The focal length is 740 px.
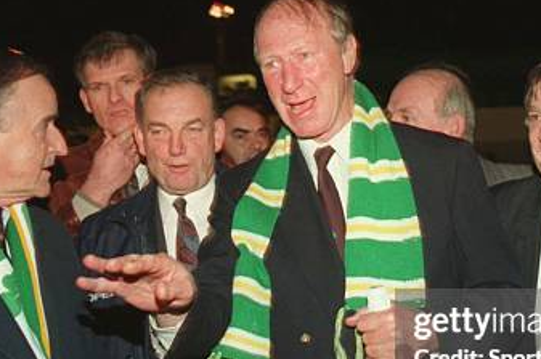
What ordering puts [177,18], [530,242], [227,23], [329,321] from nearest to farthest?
[329,321], [530,242], [177,18], [227,23]

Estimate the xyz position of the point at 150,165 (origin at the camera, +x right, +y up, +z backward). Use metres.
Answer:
(-0.61, 0.07, -3.86)

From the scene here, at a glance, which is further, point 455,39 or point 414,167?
point 455,39

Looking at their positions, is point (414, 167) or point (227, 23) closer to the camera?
point (414, 167)

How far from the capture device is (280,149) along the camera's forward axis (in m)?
2.93

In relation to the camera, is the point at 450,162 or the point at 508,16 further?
the point at 508,16

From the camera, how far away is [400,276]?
2.57 m

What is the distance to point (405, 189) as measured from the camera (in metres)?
2.69

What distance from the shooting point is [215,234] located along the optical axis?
2.95 m

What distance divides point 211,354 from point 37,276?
27.7 inches

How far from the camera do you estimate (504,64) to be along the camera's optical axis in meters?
25.0

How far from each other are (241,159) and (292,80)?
346cm

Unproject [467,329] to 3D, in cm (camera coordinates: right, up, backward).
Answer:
(67, -51, -246)

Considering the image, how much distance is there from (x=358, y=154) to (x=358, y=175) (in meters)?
0.09

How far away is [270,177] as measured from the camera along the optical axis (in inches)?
114

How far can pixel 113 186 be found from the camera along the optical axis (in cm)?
440

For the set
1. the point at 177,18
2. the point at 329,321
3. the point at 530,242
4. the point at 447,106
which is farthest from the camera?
the point at 177,18

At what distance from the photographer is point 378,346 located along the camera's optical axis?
2187 millimetres

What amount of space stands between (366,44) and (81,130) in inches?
630

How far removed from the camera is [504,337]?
99.1 inches

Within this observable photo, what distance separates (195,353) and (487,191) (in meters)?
1.22

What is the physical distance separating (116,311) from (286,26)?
1.32 meters

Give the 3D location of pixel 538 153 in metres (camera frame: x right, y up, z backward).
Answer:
(1.15, 0.11, -3.15)
